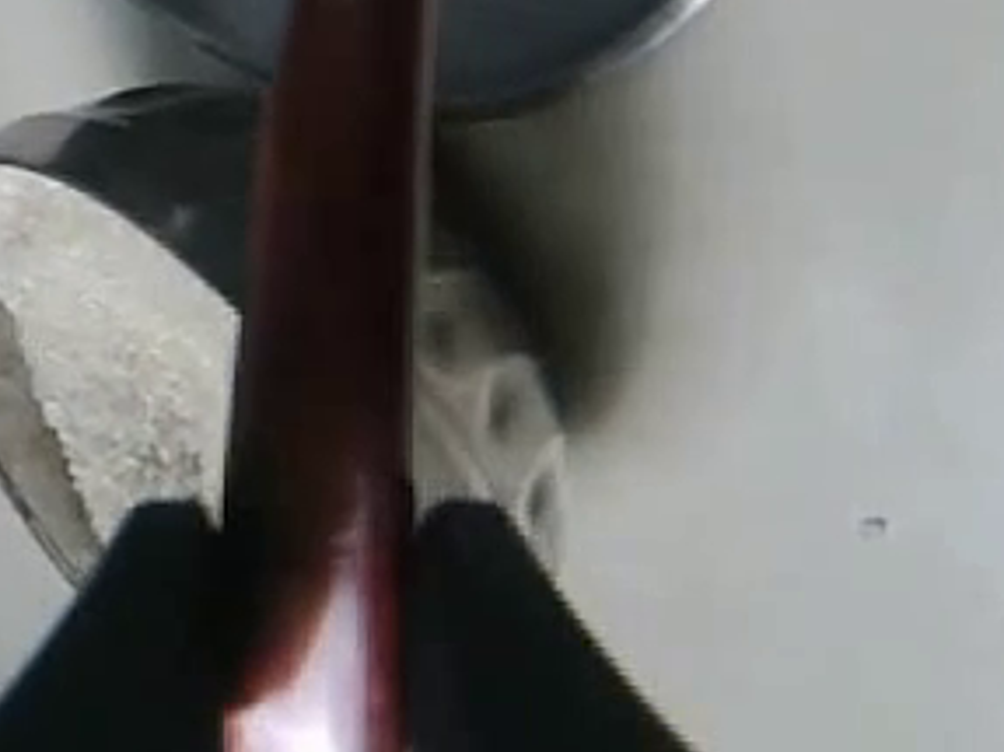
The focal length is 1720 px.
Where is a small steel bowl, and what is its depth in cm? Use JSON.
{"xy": [141, 176], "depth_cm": 26.6}
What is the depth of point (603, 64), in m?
0.25
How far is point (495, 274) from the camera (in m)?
0.29
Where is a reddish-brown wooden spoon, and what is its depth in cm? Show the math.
Position in the image: (320, 403)
Edges: (265, 128), (426, 142)
Apparent size = √((426 − 265)² + (142 − 128)²) = 162 px
Actual size ≈ 1.1 cm
Distance = focal length × actual size ÷ apparent size = 1720 × 1.1 ÷ 162 = 11.7 cm
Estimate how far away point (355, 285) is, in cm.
11.2
